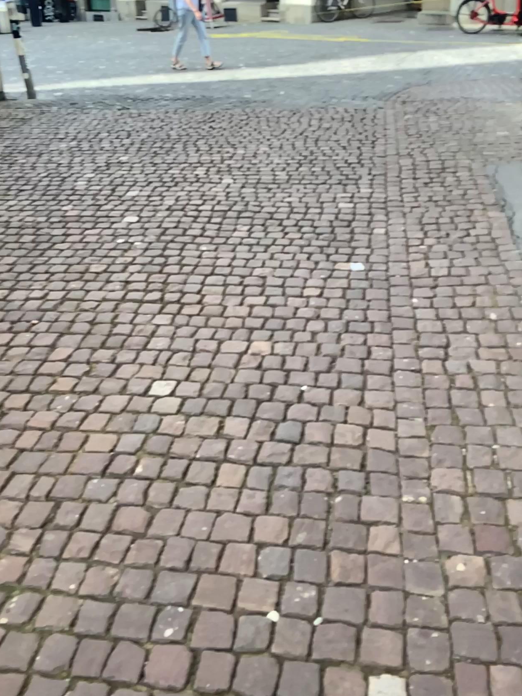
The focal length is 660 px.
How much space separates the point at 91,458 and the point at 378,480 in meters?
0.97

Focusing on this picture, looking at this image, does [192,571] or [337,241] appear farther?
[337,241]

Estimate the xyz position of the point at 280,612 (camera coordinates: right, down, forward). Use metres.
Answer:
(0.05, 0.67, 1.70)

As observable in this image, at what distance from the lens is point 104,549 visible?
6.37ft

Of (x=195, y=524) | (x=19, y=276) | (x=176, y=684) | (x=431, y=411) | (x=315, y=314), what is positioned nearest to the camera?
(x=176, y=684)

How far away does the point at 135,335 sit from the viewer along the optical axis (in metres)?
3.03

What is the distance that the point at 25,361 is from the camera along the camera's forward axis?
9.53ft

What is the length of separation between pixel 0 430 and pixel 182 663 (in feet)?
4.13

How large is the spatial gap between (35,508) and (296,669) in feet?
3.24

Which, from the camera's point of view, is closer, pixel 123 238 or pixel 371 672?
pixel 371 672

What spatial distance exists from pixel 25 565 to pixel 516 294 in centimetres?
239

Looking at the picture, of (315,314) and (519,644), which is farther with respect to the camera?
(315,314)

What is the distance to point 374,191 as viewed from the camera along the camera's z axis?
15.0 feet

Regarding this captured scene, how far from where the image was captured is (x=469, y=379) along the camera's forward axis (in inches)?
100

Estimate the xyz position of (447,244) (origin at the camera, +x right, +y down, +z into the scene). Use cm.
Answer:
(106, -59, 372)

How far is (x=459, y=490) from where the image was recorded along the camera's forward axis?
2.05 meters

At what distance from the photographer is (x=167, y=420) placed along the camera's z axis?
8.06ft

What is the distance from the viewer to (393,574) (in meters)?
1.79

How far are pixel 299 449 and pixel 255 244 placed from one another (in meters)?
1.89

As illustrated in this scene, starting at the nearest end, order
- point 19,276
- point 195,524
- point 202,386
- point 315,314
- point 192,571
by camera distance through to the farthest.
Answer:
point 192,571 < point 195,524 < point 202,386 < point 315,314 < point 19,276

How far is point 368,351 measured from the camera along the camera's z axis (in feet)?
9.14

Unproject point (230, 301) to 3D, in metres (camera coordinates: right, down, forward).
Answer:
(-0.15, -0.23, 3.28)

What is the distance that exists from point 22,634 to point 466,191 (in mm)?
3838
